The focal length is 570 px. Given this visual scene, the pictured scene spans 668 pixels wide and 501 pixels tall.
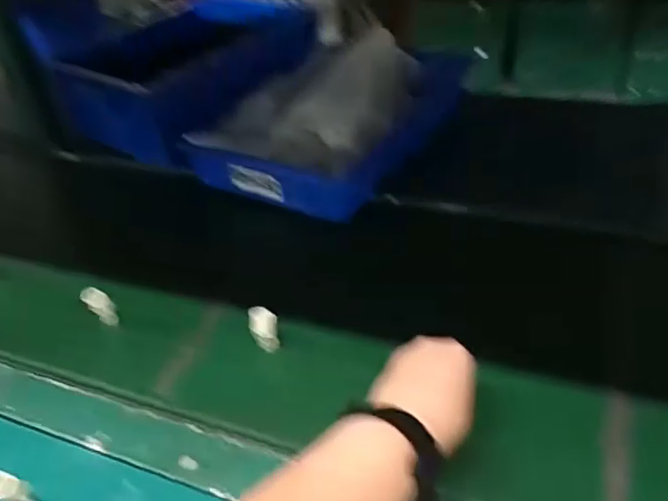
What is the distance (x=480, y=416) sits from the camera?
1.668ft

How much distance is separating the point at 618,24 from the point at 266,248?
1749 mm

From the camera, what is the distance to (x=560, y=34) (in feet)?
6.772

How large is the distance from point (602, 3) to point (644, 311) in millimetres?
1662

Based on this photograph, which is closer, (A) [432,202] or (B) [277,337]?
(B) [277,337]

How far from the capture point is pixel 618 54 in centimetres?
201.8

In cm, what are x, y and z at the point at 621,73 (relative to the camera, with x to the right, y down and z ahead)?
(102.3, -63.1, 204.2)

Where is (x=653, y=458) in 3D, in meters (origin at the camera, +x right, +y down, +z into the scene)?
(0.373, 0.243, 0.670)

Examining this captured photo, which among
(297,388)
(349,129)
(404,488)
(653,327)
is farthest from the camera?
(349,129)

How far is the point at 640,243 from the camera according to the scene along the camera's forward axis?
705 mm

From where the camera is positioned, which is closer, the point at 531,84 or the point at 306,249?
the point at 306,249

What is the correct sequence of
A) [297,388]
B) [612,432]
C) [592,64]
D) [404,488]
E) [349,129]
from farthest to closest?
[592,64], [349,129], [297,388], [612,432], [404,488]

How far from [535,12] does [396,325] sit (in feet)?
5.421

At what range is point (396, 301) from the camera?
0.857 meters

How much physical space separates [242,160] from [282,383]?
1.149 ft

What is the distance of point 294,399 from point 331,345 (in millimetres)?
68

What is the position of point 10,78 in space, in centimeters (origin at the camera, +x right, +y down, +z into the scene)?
(-54.6, -29.0, 96.7)

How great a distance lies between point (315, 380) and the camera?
598mm

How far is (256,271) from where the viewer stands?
0.830m

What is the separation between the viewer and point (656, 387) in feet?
2.218

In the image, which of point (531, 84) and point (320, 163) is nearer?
point (320, 163)

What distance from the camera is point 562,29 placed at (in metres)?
2.056

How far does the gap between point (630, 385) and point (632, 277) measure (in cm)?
13.2
